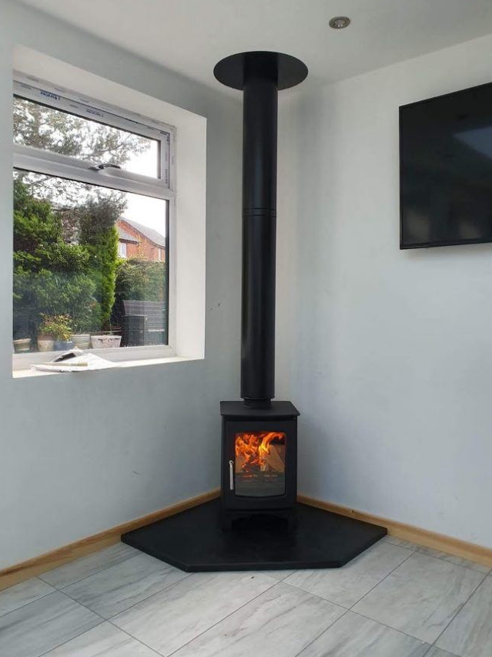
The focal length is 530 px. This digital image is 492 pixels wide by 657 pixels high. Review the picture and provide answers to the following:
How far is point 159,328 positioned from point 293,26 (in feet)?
5.61

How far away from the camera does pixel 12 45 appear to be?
2176 mm

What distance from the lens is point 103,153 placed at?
278 centimetres

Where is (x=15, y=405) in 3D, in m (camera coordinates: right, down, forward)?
(-0.96, 0.32, 2.21)

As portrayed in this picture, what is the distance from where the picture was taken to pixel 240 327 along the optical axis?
3.17m

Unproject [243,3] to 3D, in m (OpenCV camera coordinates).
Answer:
(-0.01, -1.34, 2.17)

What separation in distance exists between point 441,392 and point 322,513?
948 mm

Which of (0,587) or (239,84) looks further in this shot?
(239,84)

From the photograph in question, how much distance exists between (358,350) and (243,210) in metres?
0.97

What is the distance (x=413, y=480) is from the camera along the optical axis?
268 centimetres

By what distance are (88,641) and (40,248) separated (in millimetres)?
1666

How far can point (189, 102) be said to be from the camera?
2.92 meters

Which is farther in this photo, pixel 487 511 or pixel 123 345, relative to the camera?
pixel 123 345

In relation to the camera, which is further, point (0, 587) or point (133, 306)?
point (133, 306)

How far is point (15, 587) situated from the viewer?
217 centimetres

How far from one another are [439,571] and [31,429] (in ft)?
6.22

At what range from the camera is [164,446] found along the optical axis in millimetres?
2857

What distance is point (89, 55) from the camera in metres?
2.45

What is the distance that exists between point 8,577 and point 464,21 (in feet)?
9.99

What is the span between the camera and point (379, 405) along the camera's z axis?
111 inches

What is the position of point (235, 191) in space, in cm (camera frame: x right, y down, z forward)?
(-6, -84, 323)
